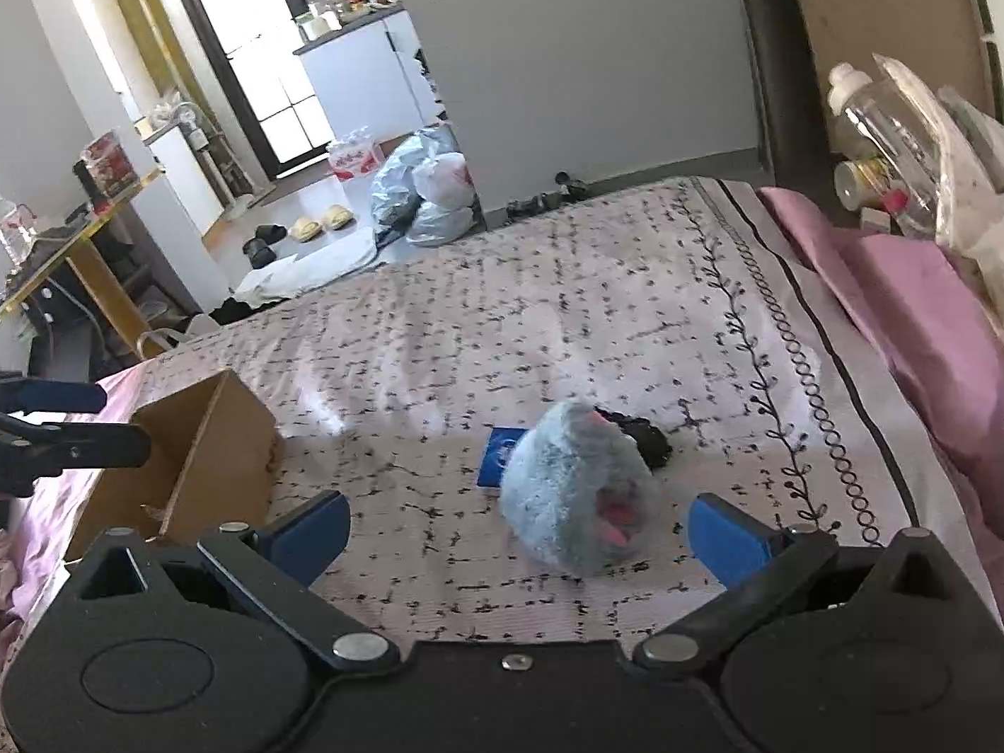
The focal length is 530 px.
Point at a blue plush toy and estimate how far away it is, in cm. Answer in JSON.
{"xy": [577, 486], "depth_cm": 27.9}
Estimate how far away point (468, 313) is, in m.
0.55
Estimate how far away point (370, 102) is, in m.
2.41
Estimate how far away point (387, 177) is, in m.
1.72
